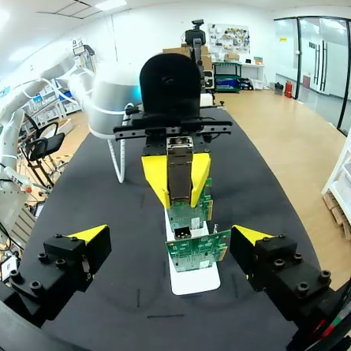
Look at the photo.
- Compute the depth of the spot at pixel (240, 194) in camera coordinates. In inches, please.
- About 14.3 in
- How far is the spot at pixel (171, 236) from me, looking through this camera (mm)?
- About 303 mm
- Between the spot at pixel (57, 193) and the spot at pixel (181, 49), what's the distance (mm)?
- About 3462 mm
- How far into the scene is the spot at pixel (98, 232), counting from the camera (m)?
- About 0.088 m
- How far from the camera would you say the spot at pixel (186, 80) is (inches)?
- About 5.7 in
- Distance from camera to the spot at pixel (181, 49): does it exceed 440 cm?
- No
